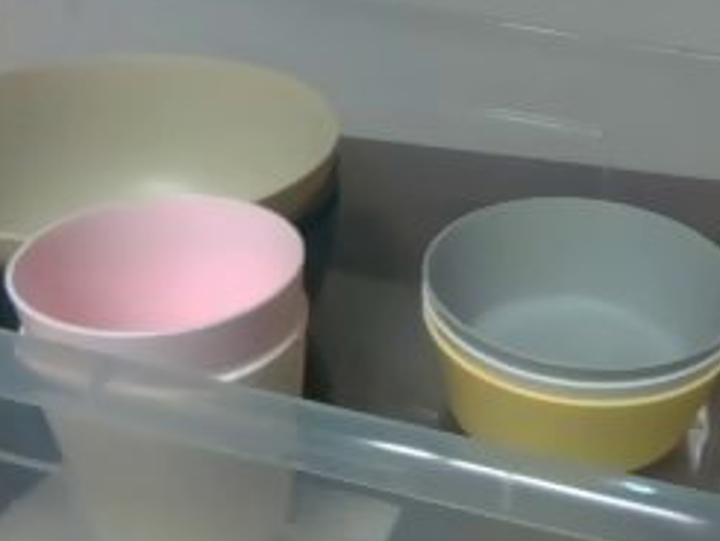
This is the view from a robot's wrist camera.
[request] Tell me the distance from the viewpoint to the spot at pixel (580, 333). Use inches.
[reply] 14.7
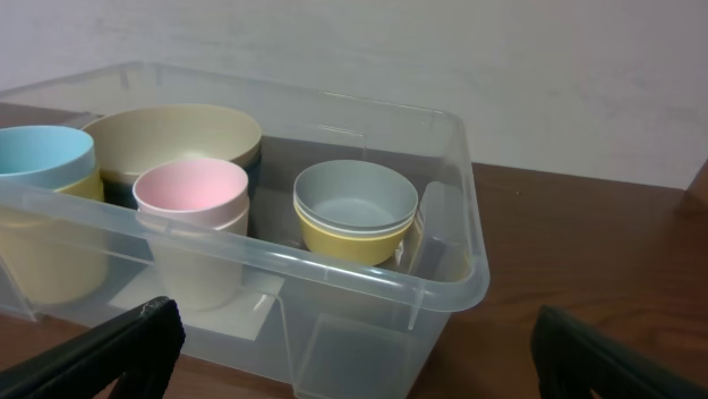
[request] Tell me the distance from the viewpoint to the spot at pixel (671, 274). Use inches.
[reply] 15.7
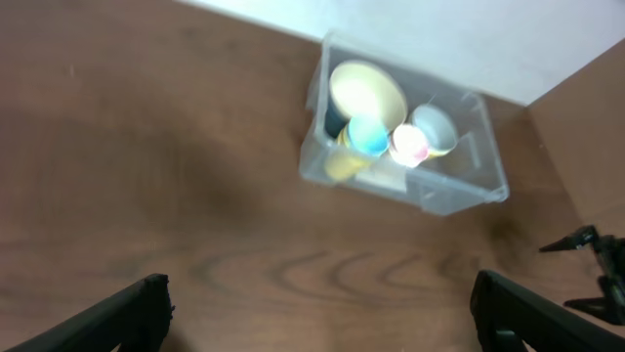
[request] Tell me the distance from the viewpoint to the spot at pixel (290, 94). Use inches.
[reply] 26.2
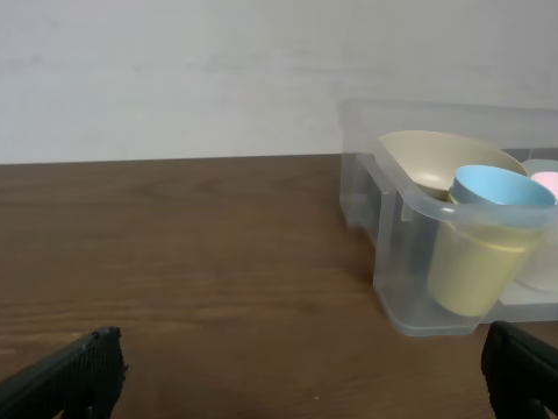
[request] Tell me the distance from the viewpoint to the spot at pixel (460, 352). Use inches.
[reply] 11.9
